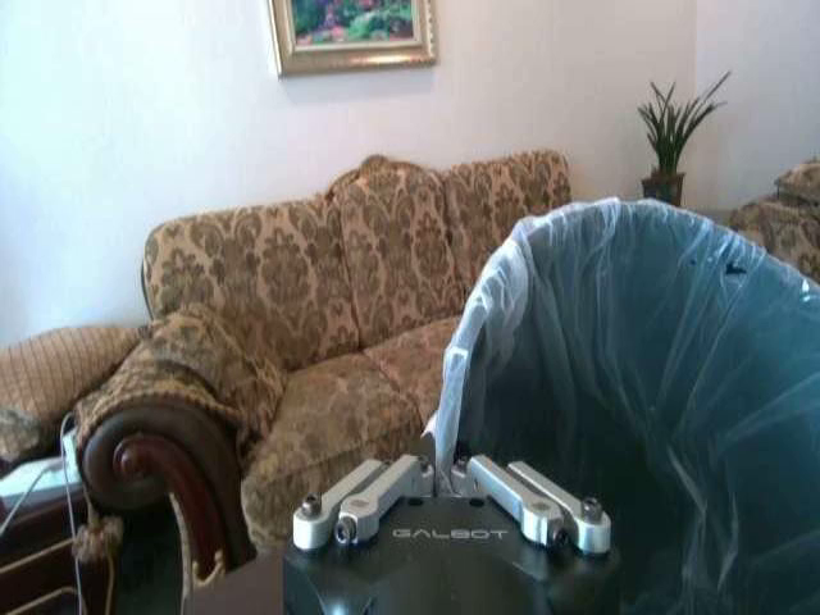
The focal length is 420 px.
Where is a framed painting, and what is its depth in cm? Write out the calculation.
Position in the image: (320, 35)
Opposite edges: (274, 38), (432, 29)
Size in the image = √((432 − 274)² + (38 − 29)²) = 158 px
Physical size ≈ 80.7 cm
Depth = focal length × physical size ÷ size in the image = 420 × 80.7 ÷ 158 = 214.5 cm
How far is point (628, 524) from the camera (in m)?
0.29
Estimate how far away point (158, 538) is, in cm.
112.9
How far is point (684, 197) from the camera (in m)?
3.16
